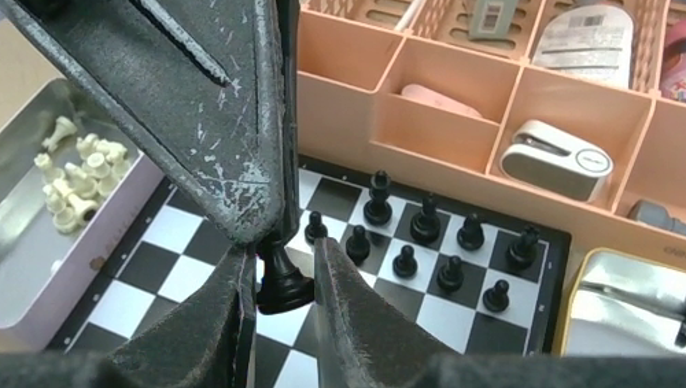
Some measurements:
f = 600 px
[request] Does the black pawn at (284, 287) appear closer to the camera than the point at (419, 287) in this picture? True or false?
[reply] true
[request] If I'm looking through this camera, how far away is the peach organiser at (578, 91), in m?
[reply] It's roughly 0.394 m from the lens.
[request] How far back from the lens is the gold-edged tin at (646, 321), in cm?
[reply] About 38.1 cm from the camera.
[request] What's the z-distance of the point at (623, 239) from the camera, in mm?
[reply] 392 mm, roughly.
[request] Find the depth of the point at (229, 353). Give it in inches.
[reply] That's 3.0 in.
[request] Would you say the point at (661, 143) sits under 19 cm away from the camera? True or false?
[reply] false
